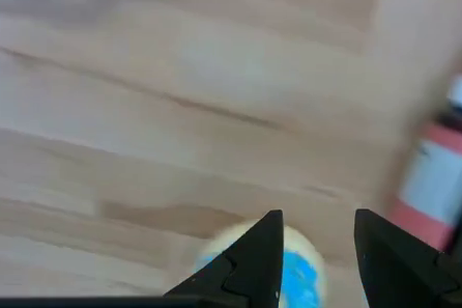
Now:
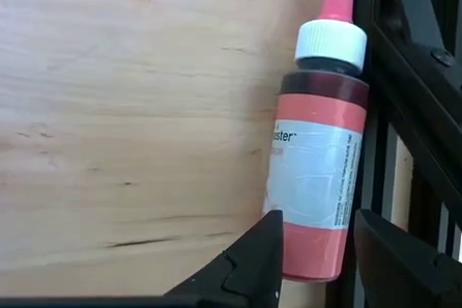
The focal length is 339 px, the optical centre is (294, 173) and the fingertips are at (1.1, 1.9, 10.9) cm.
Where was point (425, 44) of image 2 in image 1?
out of view
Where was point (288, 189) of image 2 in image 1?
[417, 186]
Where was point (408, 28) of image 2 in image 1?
out of view
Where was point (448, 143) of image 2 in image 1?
out of view
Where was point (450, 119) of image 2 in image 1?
out of view
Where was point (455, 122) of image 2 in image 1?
out of view
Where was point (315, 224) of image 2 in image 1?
[427, 212]
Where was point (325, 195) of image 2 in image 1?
[441, 197]
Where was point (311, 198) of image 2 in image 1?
[430, 196]
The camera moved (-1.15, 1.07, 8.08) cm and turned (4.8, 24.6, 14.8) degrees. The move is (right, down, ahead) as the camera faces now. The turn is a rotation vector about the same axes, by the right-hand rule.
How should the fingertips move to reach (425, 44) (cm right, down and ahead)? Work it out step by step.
Same point in image 1: out of view, so can't triangulate
Depth: about 13.2 cm
Right of the camera = (x - centre x) * depth / focal length = (425 - 294) * 13.2 / 339 = 5.1 cm
Down from the camera = (y - centre y) * depth / focal length = (44 - 173) * 13.2 / 339 = -5.0 cm
From the fingertips = (right, down, depth) - fingertips = (5.1, -5.0, 13.2) - (1.1, 1.9, 10.9) = (4.0, -6.9, 2.3) cm
Between the fingers? no
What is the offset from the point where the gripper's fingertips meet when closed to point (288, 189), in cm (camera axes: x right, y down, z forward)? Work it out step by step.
Same point in image 1: (417, 186)
Lens distortion: small
Corrected for the turn = (417, 186) rotated by (-4.8, -24.6, -14.8) degrees = (271, 201)
Parallax in x = 271 - 288 = -17 px
Pixels from centre = 271 - 294 = -23 px
Depth = (focal length * move right - pixels from centre * move ahead) / parallax = (339 * (-1.15) - (-23) * 8.08) / (-17) = (-389.85 - (-185.84)) / (-17) = -204.01 / (-17) = 12.0 cm
Right of the camera = (x - centre x) * depth / focal length = (288 - 294) * 12.0 / 339 = -0.2 cm
Down from the camera = (y - centre y) * depth / focal length = (189 - 173) * 12.0 / 339 = 0.6 cm
From the fingertips = (right, down, depth) - fingertips = (-0.2, 0.6, 12.0) - (1.1, 1.9, 10.9) = (-1.3, -1.3, 1.1) cm
Between the fingers? maybe
